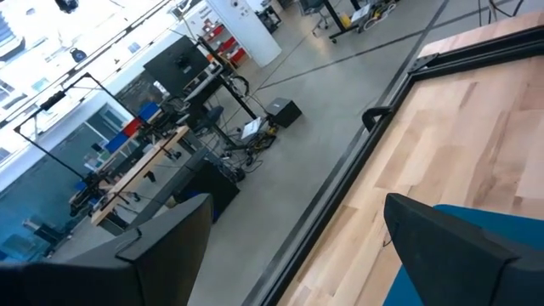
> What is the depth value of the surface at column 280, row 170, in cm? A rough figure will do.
282 cm.
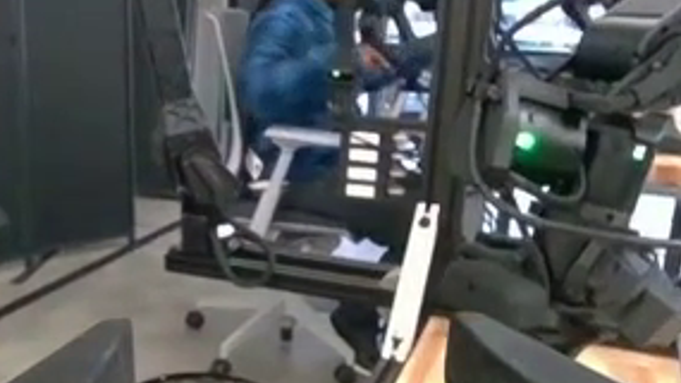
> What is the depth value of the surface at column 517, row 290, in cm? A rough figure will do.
73 cm.
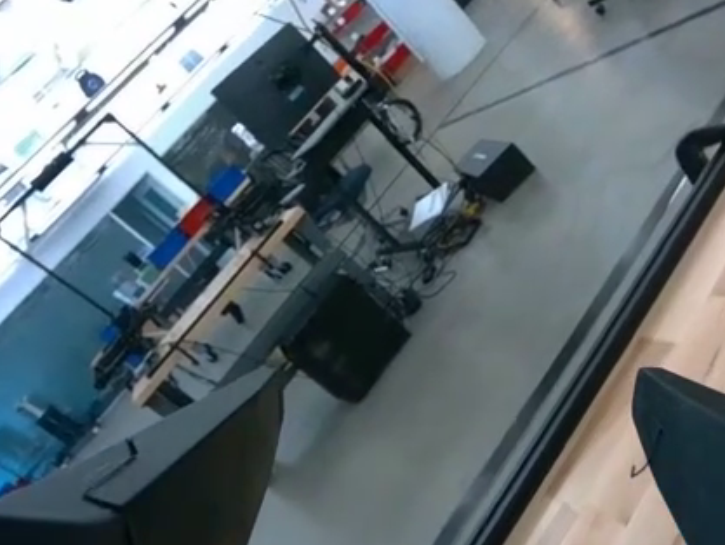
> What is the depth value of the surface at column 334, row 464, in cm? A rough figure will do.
272 cm.
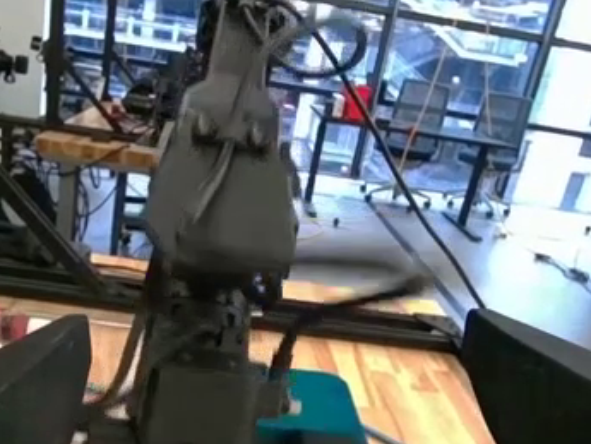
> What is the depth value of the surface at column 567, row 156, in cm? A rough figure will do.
496 cm.
